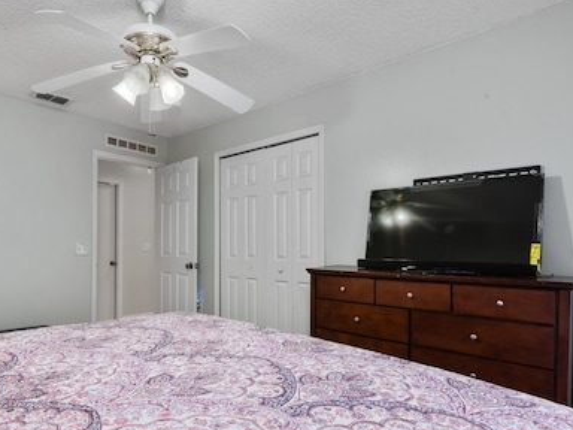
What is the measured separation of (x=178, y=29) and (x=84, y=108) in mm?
1825

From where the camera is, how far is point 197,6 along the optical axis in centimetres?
222

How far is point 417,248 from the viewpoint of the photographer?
8.90 ft

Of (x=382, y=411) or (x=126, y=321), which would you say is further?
(x=126, y=321)

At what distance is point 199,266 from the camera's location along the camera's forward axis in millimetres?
4271

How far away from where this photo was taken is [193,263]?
414 cm

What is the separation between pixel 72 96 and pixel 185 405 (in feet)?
11.0

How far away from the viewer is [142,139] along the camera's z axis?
4.48 m

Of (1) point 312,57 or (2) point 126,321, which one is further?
(1) point 312,57

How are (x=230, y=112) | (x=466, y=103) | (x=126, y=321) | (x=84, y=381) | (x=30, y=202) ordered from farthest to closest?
1. (x=230, y=112)
2. (x=30, y=202)
3. (x=466, y=103)
4. (x=126, y=321)
5. (x=84, y=381)

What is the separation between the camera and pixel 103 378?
44.9 inches

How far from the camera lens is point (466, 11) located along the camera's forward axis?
255 cm

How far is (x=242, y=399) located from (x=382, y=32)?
98.0 inches

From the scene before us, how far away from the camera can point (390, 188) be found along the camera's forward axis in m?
3.03

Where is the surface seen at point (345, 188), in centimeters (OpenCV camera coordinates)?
(46, -20, 332)

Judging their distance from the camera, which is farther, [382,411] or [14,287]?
[14,287]

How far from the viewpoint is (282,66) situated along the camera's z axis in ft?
10.1

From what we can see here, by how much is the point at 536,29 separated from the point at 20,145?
4.06 meters

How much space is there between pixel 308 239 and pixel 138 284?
325cm

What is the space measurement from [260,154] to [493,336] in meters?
2.53

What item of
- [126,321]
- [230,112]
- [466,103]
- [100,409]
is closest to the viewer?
[100,409]

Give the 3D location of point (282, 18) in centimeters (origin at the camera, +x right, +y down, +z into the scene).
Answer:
(-5, -119, 245)

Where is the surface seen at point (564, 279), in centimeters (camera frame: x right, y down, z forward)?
(137, 34, 214)
